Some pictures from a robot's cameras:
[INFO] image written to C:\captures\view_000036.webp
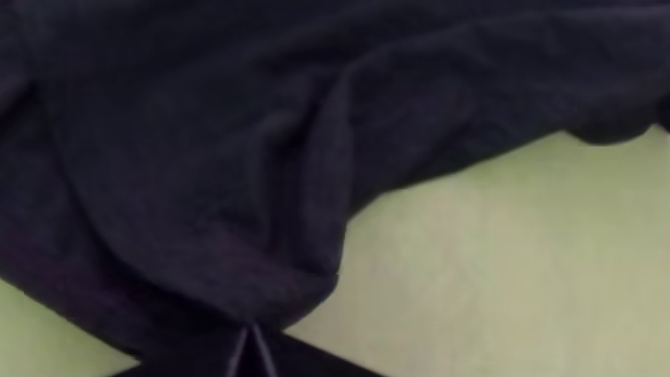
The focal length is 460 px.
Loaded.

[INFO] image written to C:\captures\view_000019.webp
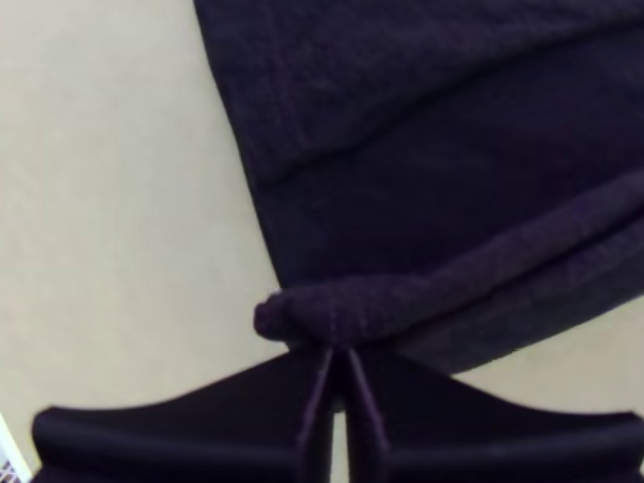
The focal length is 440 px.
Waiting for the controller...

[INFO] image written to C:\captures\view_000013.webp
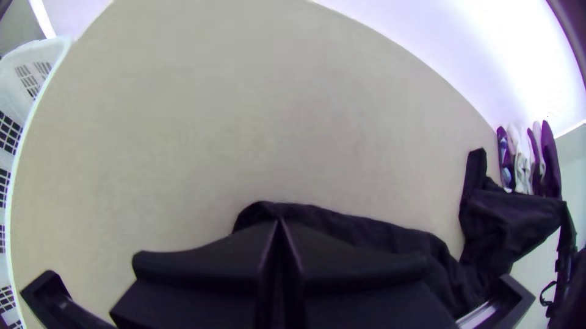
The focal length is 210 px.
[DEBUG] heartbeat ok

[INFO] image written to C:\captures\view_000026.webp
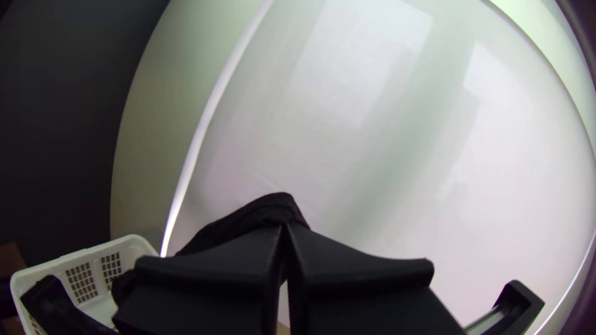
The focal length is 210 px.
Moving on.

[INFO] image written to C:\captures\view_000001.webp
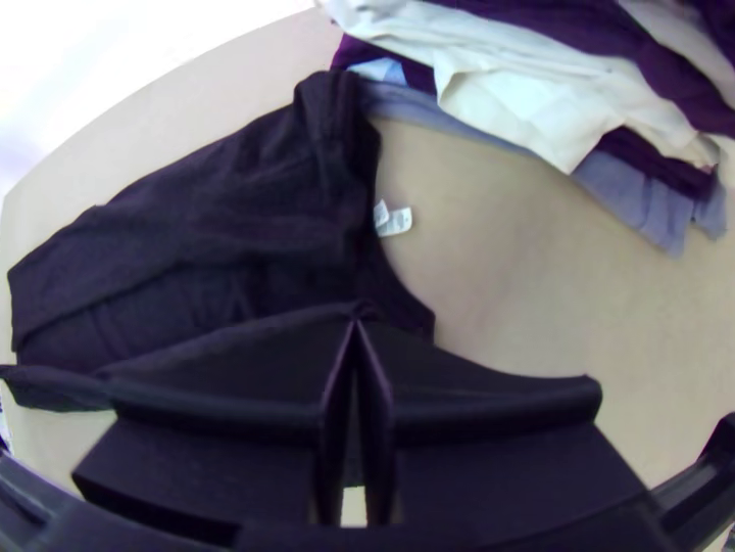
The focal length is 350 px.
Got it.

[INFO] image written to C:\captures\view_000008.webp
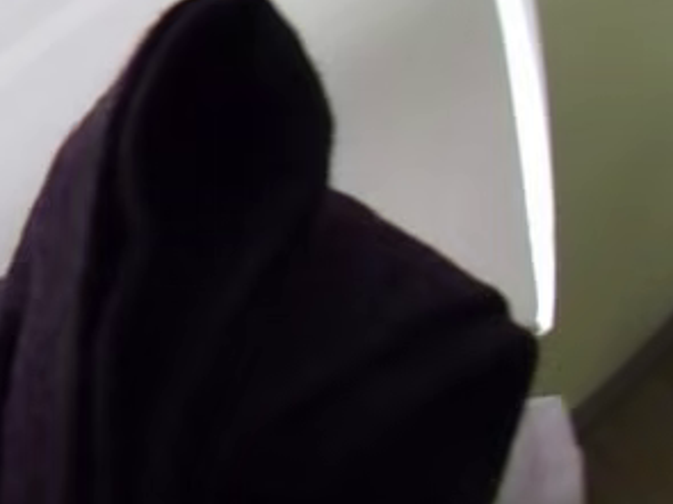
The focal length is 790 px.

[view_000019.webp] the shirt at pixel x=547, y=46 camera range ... 16.5 centimetres.
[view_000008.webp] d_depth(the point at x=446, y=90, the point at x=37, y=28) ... 18.9 centimetres.
